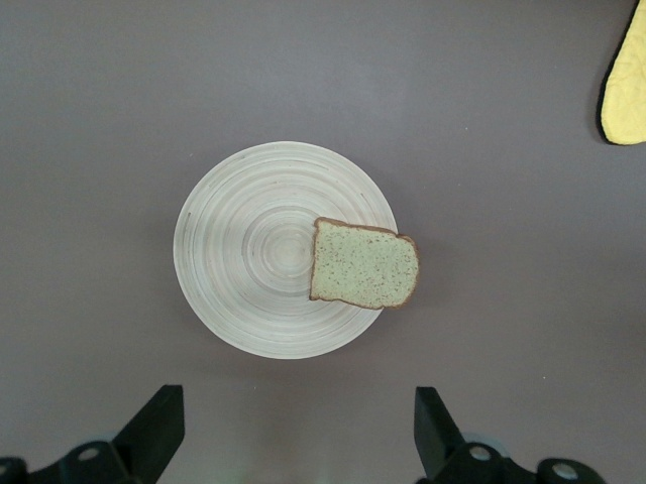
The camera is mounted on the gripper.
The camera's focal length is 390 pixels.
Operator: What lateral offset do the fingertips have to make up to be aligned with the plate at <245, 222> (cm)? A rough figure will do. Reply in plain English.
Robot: I'd say 10 centimetres to the left.
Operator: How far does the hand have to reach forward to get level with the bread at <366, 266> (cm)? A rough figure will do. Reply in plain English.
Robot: About 35 centimetres.
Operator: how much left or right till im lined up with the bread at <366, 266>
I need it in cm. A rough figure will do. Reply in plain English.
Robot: Looks like 6 centimetres to the right.
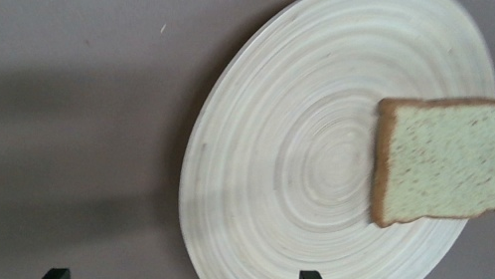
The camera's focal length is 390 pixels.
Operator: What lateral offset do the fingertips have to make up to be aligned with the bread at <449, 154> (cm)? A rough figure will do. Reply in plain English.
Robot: I'd say 21 centimetres to the right.
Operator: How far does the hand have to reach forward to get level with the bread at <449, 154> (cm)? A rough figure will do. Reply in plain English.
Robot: About 17 centimetres.
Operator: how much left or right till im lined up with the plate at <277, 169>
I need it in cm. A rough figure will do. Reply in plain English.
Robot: Looks like 6 centimetres to the right.
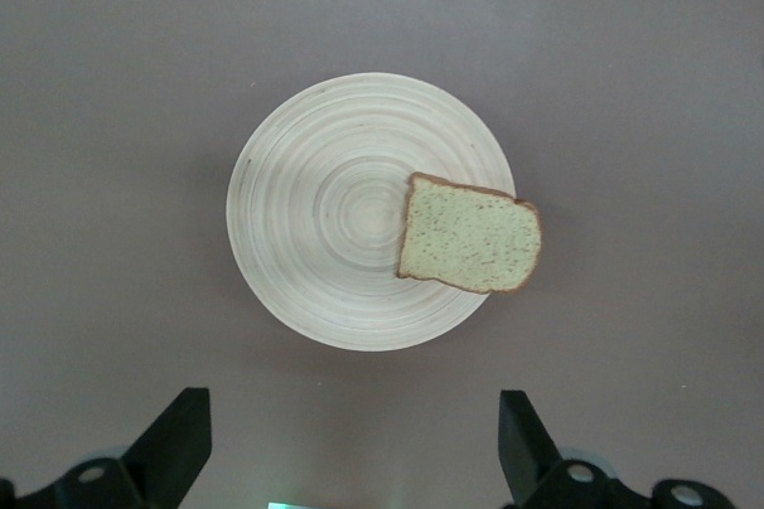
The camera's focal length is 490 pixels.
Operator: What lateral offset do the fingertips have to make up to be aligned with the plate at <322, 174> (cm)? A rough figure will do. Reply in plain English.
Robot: I'd say 6 centimetres to the left.
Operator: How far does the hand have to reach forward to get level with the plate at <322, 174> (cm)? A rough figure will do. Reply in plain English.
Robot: About 36 centimetres.
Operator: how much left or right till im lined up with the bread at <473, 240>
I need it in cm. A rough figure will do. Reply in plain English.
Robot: Looks like 10 centimetres to the right.
